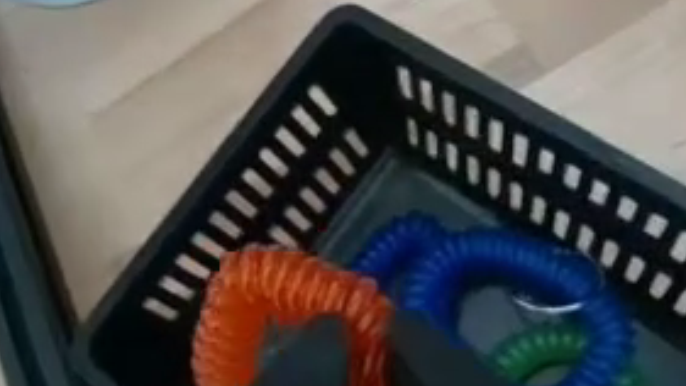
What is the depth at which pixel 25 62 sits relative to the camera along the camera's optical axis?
29.2 cm

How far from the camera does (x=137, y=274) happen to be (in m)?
0.191

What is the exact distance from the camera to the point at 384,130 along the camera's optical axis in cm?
22.9

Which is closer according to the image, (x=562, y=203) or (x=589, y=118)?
(x=562, y=203)

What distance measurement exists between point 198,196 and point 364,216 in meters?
0.059

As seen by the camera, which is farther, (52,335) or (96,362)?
(52,335)

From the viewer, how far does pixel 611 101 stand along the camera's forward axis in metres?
0.231

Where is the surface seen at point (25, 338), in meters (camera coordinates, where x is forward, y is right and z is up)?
(0.237, -0.098, -0.045)

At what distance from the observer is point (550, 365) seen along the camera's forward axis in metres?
0.200

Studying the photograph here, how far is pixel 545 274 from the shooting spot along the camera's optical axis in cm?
19.8

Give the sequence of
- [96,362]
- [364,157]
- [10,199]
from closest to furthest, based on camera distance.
[96,362] → [364,157] → [10,199]

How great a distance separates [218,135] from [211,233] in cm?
6.6

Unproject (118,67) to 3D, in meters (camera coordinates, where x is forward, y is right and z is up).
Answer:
(0.280, -0.081, 0.045)

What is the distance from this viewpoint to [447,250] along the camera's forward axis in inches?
8.20

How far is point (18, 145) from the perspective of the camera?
28.1cm

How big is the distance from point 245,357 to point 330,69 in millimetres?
103

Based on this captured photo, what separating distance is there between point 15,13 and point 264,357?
23.7cm

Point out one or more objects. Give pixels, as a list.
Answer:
- orange coil [284, 331]
